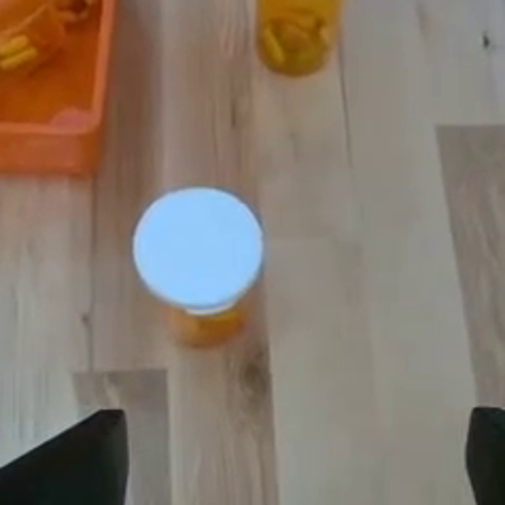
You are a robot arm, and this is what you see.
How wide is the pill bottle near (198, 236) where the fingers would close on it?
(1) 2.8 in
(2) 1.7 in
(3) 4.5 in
(2)
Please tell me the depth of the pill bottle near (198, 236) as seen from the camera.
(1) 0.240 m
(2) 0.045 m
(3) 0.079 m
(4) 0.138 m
(1)
